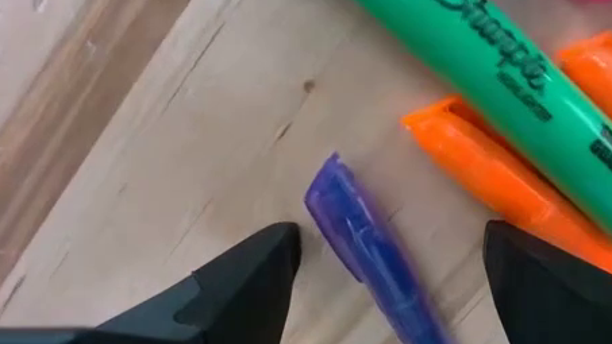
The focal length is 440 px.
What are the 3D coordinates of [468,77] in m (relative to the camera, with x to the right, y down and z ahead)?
(0.028, -0.016, 0.073)

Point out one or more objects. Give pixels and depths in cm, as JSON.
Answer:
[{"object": "fat green marker", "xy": [515, 69], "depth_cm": 7.1}, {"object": "slim purple marker", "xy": [381, 278], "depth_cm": 8.9}]

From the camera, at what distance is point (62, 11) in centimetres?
8.2

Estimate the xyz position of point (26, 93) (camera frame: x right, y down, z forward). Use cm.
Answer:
(-5.2, -1.5, 8.8)

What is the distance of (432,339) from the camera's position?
93mm

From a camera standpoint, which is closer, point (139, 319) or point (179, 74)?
point (139, 319)

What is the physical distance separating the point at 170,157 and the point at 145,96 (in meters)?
0.012

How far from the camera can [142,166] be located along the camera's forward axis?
0.297 ft

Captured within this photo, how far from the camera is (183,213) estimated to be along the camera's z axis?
9.3 cm

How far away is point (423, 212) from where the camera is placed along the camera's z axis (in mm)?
89

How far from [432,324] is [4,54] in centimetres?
9.9

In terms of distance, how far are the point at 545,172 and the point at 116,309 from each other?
0.095 metres

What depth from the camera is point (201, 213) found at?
9.3 cm

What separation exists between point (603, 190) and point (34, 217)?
0.369 feet

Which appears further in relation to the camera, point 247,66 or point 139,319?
point 247,66

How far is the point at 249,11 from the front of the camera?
8.0cm

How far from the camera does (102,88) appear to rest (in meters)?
0.086

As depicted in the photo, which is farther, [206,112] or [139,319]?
[206,112]
